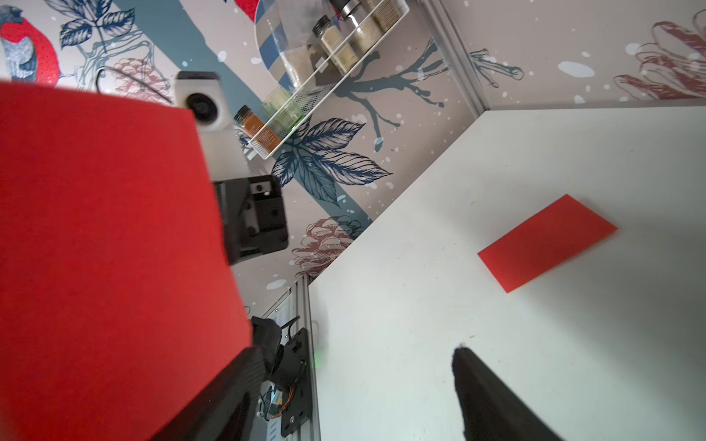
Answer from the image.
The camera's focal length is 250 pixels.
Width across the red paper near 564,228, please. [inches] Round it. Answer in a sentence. That'd be about 3 inches.
